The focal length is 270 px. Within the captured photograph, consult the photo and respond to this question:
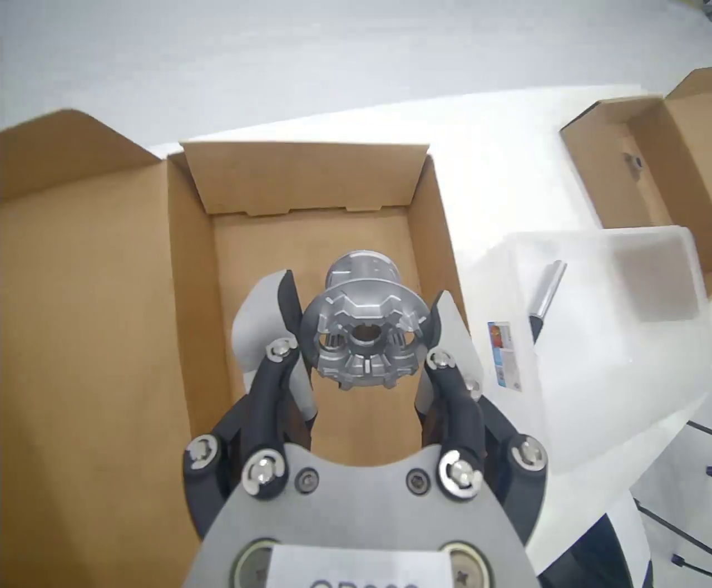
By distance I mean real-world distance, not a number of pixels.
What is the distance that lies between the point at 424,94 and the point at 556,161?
23.7 cm

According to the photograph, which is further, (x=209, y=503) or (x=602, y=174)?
(x=602, y=174)

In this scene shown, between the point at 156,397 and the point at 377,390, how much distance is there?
19.0 cm

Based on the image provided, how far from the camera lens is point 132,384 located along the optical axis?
17.6cm

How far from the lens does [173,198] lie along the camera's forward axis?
0.196 m

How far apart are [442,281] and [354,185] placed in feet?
0.410

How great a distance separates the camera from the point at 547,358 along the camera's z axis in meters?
0.325

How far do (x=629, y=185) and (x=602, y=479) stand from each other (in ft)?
1.286

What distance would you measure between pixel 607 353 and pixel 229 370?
18.90 inches

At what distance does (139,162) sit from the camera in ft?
0.615

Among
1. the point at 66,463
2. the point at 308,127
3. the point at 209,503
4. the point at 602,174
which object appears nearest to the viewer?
the point at 209,503

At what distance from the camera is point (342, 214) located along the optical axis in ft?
0.924

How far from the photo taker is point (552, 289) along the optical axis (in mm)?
325

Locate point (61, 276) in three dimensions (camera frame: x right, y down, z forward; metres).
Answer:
(-0.213, -0.015, 0.182)

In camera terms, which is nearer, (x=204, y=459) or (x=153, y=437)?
(x=204, y=459)

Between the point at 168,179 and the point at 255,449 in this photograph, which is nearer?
the point at 255,449

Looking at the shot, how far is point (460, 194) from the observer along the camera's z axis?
0.326m

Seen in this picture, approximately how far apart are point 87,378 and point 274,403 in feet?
0.631

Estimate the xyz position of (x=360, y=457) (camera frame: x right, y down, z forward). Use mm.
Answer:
(10, 159, 261)

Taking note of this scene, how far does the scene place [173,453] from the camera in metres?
0.172

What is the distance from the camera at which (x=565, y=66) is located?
48.6 cm

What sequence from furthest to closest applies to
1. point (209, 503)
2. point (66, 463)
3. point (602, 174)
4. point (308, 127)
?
point (602, 174), point (308, 127), point (66, 463), point (209, 503)

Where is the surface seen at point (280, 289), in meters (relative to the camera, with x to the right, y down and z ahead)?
(-0.030, -0.003, 0.115)
